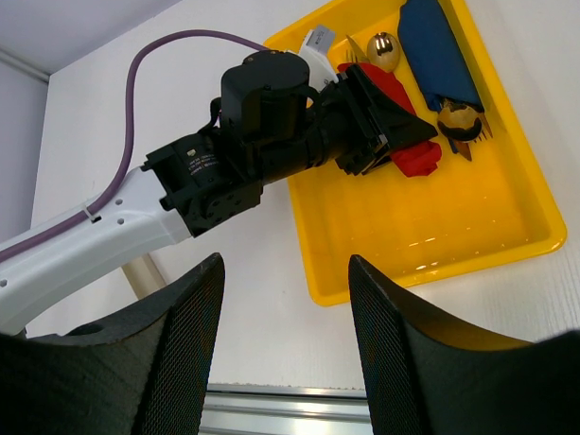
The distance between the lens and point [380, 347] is 100 mm.
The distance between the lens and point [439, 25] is 435 mm.
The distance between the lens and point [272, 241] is 515 mm.
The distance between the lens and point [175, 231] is 319 mm.
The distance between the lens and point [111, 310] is 643 mm.
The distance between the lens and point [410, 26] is 450 mm.
